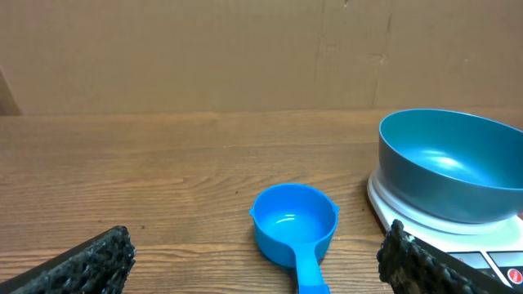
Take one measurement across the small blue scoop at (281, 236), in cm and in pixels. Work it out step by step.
True size ≈ 7.2 cm
Edge pixels: (255, 233), (329, 242)
Size in the image = sqrt((329 - 255)^2 + (242 - 233)^2) = 75 px
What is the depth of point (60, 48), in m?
0.534
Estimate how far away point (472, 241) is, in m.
0.269
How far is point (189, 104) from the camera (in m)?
0.608
